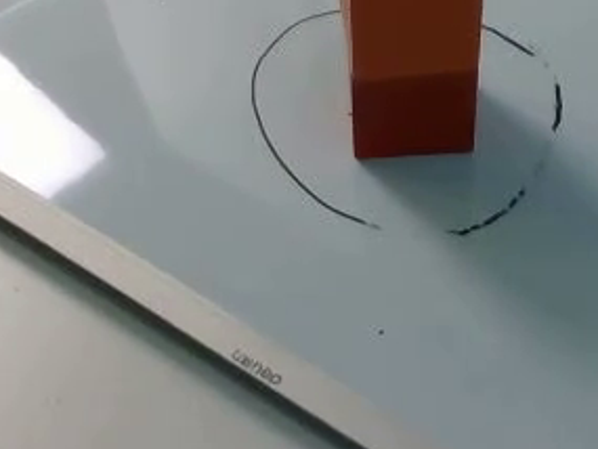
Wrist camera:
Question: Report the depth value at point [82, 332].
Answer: 0.485 m

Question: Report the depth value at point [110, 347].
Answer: 0.479 m

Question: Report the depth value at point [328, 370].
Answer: 0.461 m

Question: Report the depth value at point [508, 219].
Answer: 0.506 m

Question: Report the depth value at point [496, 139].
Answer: 0.536 m

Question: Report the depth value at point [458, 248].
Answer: 0.497 m

